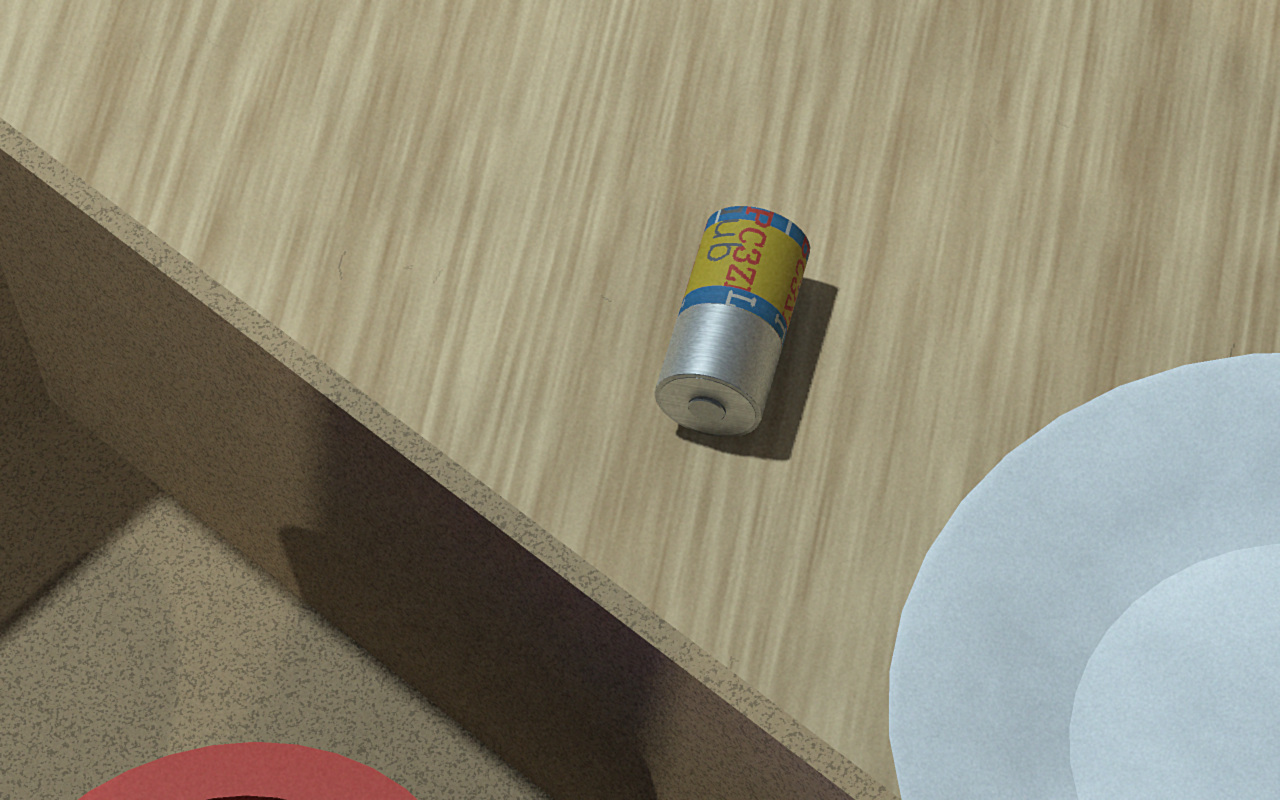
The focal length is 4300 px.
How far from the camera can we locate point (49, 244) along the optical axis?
957 millimetres

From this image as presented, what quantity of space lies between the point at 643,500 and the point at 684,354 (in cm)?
3.6

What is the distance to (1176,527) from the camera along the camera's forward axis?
3.240 feet

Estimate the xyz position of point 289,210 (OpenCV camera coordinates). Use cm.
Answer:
(-8.7, -4.7, 107.1)

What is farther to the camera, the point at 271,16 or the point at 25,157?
the point at 271,16

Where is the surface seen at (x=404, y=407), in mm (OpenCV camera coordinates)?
(-57, 2, 1035)

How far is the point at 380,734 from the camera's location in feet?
3.217

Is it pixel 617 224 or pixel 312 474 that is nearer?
pixel 312 474

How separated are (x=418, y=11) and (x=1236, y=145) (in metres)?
0.212

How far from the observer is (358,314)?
1051 millimetres

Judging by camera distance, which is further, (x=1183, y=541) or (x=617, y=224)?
(x=617, y=224)

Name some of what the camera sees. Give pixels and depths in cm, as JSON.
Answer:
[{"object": "battery", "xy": [733, 321], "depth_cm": 100.9}]

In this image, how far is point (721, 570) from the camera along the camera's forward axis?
100.1 centimetres

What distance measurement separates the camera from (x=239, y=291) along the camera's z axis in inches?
41.66

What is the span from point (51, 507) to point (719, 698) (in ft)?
0.785

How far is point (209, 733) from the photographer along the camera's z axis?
38.77 inches

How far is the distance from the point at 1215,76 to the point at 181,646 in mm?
293

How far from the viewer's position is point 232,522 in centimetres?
100.1
